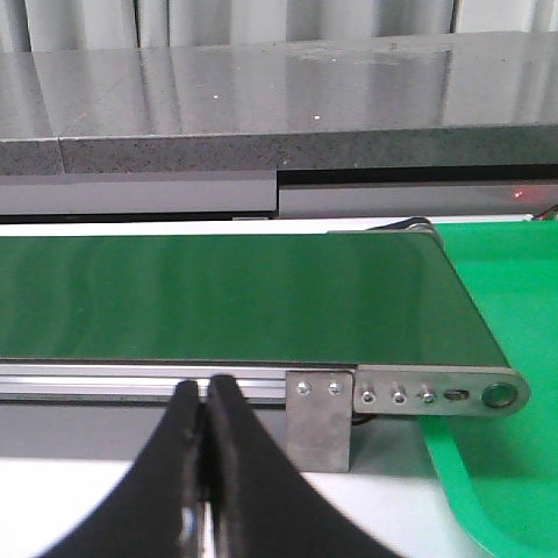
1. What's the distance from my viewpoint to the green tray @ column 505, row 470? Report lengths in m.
Close to 0.302 metres.
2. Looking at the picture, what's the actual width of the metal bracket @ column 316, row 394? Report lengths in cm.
Looks like 3.2 centimetres.
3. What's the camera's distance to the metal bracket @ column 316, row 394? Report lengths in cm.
Depth: 28.7 centimetres.
